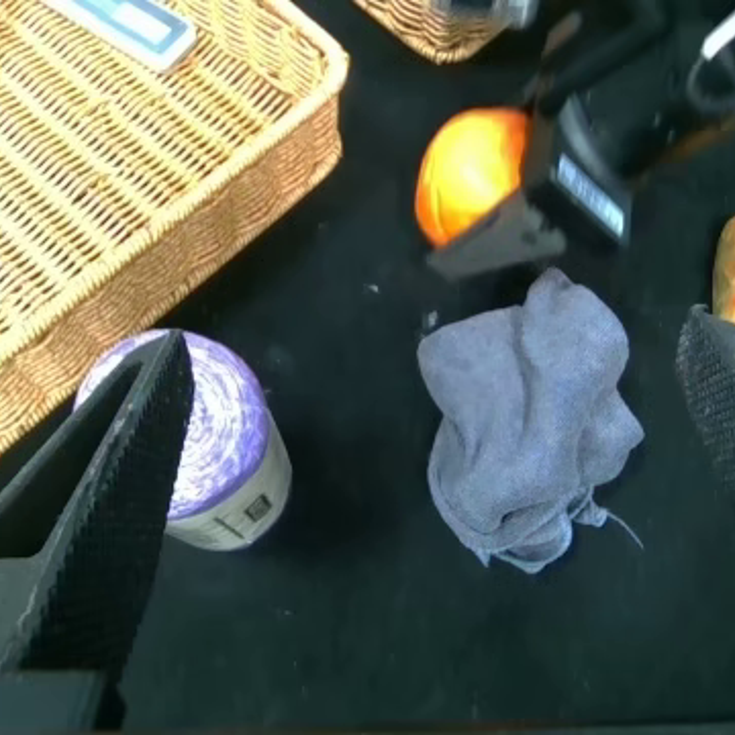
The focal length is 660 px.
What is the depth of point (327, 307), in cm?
34.6
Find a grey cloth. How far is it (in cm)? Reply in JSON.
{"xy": [523, 366], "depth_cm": 28.9}
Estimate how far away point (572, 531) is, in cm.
31.4
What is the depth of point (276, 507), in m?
0.29
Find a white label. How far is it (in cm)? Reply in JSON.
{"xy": [572, 180], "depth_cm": 25.1}
